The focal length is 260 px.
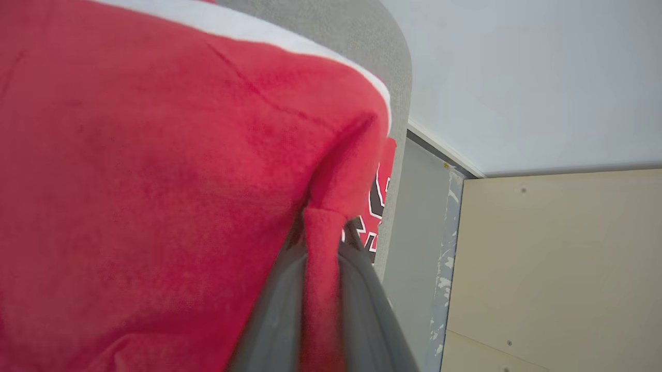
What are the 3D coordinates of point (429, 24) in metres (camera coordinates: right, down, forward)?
(0.160, -0.297, 0.402)

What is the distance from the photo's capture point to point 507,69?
45.5 centimetres

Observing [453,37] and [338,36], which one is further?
[453,37]

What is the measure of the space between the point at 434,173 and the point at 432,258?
294 millimetres

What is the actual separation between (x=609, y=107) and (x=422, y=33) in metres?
0.41

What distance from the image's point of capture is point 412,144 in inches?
30.95

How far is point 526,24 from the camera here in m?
0.37

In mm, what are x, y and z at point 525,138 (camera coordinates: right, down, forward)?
(501, -175, 636)

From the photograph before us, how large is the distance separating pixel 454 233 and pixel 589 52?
2.207ft

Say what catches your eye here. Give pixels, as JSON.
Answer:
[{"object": "beige panel", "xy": [558, 258]}, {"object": "garment", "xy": [154, 181]}]

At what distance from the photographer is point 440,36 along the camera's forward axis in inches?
16.58

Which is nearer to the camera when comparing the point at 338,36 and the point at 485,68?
the point at 338,36

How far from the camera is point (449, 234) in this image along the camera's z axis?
932 millimetres

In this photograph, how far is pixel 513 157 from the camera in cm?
73.1

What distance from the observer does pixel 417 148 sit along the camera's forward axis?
31.45 inches

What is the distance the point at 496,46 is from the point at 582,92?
0.703 ft

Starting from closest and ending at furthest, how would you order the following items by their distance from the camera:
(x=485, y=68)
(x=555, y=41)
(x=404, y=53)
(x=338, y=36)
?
(x=338, y=36), (x=404, y=53), (x=555, y=41), (x=485, y=68)

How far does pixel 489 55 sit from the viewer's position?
436mm
